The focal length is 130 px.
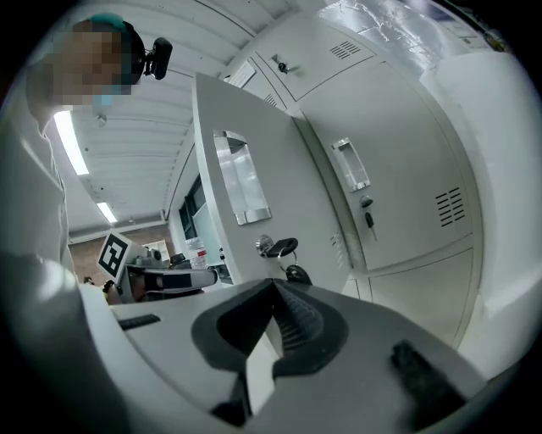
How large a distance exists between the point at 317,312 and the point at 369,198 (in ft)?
0.796

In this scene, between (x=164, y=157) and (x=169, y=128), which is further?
(x=164, y=157)

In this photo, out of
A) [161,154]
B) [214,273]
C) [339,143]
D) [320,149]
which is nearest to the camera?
[214,273]

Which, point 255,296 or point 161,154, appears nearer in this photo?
point 255,296

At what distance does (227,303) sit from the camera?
0.063m

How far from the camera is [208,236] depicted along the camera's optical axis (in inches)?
96.25

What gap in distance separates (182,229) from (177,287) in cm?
407.6

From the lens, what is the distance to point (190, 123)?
1497 millimetres

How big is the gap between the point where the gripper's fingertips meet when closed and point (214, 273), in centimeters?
11.7

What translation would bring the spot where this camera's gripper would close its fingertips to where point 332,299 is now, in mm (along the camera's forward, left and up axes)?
(-40, -44, 1)

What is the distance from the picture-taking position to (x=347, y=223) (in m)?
0.253

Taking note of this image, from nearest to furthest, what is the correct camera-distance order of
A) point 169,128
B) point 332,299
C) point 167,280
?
point 332,299
point 167,280
point 169,128

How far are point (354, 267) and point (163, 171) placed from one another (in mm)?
3253

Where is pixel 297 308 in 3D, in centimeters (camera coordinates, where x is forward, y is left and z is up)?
(7.3, -1.7, -6.1)

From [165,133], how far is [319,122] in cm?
232.6

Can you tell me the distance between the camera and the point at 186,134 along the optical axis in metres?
1.640

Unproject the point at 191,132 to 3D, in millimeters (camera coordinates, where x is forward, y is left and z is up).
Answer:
(1577, 1240, 1277)

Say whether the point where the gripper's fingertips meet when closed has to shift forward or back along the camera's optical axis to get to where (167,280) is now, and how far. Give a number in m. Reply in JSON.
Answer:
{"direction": "forward", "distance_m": 0.029}

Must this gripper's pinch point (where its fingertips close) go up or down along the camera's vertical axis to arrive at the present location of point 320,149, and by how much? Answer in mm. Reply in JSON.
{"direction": "up", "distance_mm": 207}

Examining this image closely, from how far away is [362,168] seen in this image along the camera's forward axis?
0.700ft

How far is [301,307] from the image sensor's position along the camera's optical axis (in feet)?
0.229

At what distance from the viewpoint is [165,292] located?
133mm

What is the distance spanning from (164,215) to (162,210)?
0.191 m

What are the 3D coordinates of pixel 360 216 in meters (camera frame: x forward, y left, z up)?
(0.230, -0.178, -0.002)

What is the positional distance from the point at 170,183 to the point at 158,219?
184.5cm

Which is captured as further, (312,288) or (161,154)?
(161,154)

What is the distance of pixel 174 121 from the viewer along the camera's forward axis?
1.325 metres
